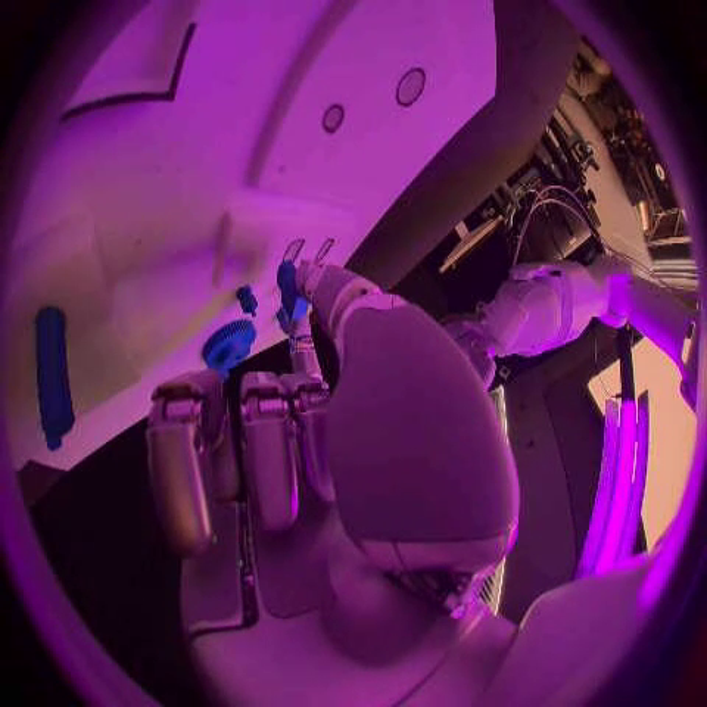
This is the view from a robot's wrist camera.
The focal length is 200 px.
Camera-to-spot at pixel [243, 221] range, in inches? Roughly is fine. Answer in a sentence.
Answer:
Its depth is about 4 inches.
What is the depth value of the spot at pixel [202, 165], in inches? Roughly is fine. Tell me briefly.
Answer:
Looks like 2 inches.
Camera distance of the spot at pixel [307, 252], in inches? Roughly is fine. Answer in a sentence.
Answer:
I'd estimate 6 inches.
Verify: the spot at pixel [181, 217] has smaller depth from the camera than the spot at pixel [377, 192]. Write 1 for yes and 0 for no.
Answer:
1
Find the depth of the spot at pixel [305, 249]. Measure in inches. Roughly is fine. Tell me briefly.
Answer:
About 6 inches from the camera.
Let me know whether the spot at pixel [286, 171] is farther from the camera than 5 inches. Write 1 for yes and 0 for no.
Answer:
0
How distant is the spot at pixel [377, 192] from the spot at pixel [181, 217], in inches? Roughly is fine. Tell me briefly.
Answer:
Approximately 6 inches.
